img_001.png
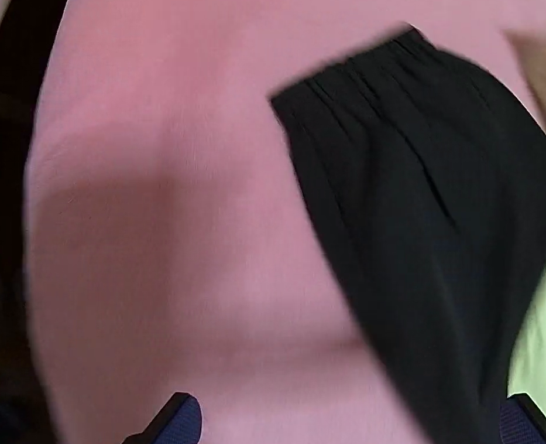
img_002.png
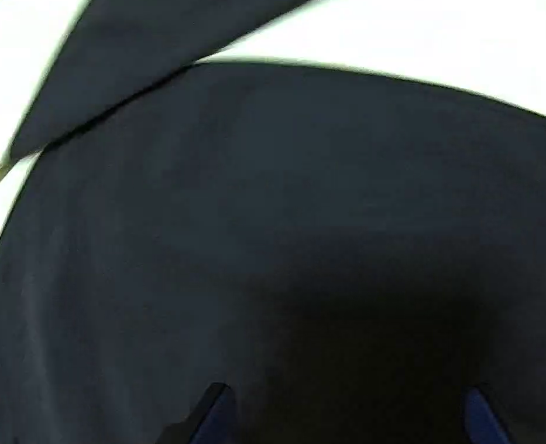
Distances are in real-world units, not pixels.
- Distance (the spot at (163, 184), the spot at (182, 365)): 3.1 in.
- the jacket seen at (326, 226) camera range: 5.3 in.
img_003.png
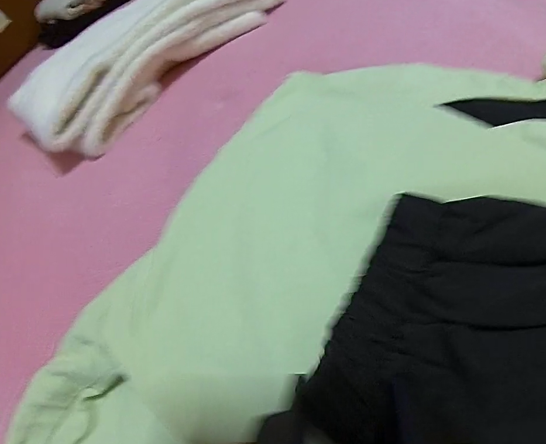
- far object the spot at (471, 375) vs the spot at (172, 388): The spot at (172, 388).
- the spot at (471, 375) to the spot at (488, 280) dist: 1.8 in.
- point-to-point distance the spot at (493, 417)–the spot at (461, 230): 3.6 in.
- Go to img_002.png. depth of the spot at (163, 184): 6.3 in.
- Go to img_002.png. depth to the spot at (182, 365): 5.5 in.
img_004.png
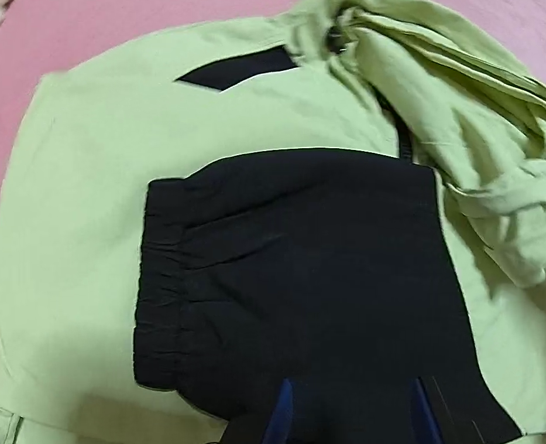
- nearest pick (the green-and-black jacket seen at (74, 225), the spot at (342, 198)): The green-and-black jacket seen at (74, 225).
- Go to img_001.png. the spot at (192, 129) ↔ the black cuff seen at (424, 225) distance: 5.5 in.
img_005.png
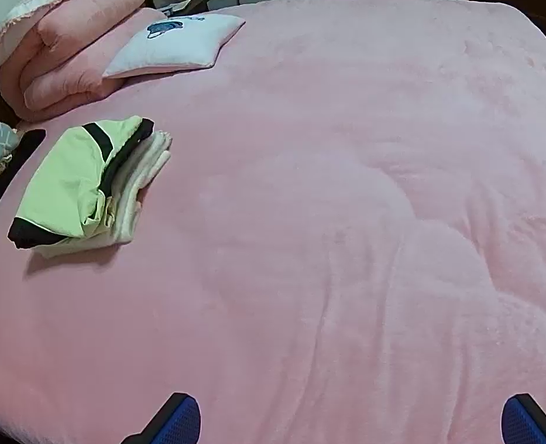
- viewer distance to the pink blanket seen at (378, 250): 18.1 in.
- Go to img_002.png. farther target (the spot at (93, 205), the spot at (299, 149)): The spot at (93, 205).
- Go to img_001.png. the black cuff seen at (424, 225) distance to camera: 6.5 in.
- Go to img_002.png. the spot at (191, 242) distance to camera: 5.9 in.
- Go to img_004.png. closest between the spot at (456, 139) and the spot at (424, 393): The spot at (424, 393).
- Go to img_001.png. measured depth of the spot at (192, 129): 8.2 in.
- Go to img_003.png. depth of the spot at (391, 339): 5.7 in.
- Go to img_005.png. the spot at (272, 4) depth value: 51.6 in.
